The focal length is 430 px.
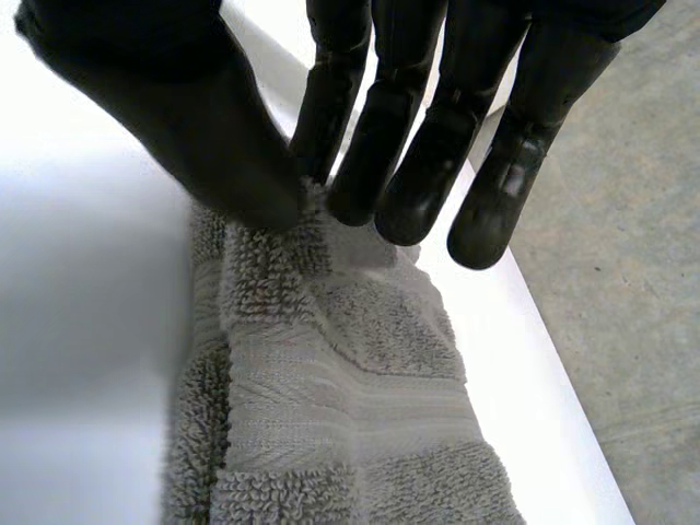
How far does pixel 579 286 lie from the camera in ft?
2.055

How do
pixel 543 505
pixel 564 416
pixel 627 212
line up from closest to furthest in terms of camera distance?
pixel 543 505 < pixel 564 416 < pixel 627 212

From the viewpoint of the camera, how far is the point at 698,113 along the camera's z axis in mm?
594

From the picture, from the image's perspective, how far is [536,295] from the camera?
66.0cm

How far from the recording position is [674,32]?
25.58 inches

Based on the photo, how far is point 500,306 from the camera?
520mm

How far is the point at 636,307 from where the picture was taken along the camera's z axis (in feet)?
1.873

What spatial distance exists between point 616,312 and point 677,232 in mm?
130

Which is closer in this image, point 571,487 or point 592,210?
point 571,487

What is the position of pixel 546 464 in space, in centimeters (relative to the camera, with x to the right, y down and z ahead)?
(18.5, 19.0, 39.4)

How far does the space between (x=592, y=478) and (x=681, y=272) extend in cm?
28.7

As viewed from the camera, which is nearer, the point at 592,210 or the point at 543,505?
the point at 543,505

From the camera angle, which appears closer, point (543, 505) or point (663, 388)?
point (543, 505)

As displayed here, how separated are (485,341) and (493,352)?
0.017 m

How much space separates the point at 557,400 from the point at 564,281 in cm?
20.5

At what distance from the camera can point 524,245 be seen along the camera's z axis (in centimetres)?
69.9

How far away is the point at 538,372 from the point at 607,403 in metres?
0.138

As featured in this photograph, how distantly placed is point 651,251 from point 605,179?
131mm

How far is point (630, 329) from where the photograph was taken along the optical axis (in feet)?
1.860

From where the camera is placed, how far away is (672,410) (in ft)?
1.687

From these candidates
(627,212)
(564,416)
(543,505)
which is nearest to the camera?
(543,505)

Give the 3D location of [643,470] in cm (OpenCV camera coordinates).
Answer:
(35.9, 25.6, 51.5)

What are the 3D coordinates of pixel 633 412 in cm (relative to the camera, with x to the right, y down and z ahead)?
(36.3, 19.4, 53.8)
